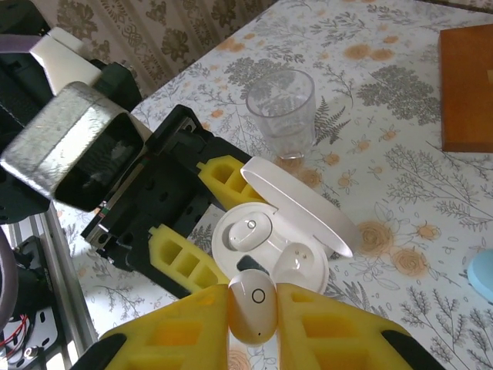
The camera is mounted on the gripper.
Whats the length of the earbud seen at 252,230
(Unit: millimetres) Leave out the unit.
Answer: 22
What would you say the width of the earbud seen at 252,230 is, in millimetres? Leave out the unit.
Answer: 14
For this image, determine the depth of the earbud seen at 252,230. (Unit: millimetres) Leave out the unit.
Answer: 139
